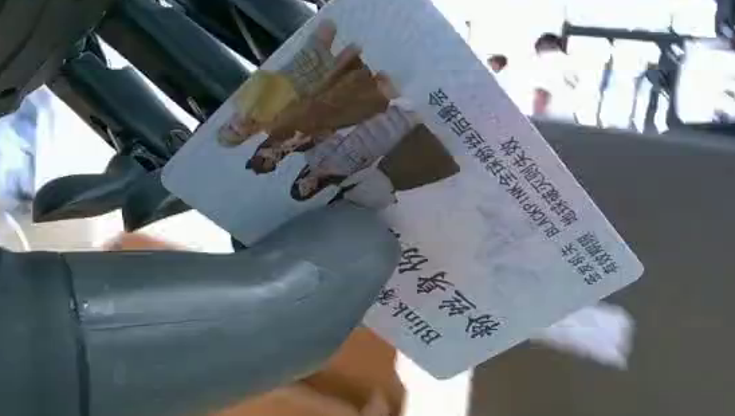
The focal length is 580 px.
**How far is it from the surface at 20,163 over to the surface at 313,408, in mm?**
841 millimetres

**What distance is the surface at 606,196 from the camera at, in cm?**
28.7 centimetres

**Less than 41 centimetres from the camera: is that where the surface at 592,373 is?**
yep

